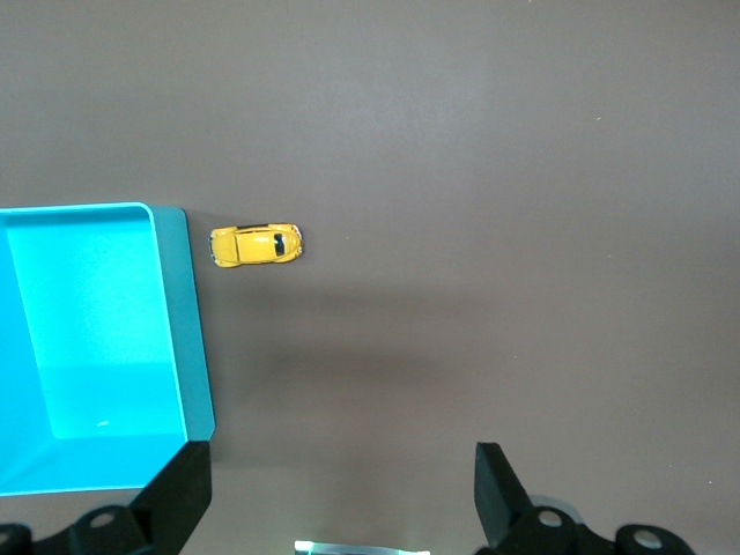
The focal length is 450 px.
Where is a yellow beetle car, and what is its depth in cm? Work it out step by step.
Position in the image: (263, 243)
Edges: (210, 248), (301, 241)
Span in the image = √((301 − 210)² + (248 − 241)²) = 91 px
Physical span ≈ 10.9 cm
Distance = focal length × physical span / span in the image = 450 × 10.9 / 91 = 53.9 cm
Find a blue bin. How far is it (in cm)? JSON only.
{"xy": [106, 392], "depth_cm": 59.5}
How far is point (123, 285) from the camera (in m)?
0.564
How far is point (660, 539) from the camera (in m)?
0.093
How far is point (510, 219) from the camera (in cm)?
54.6
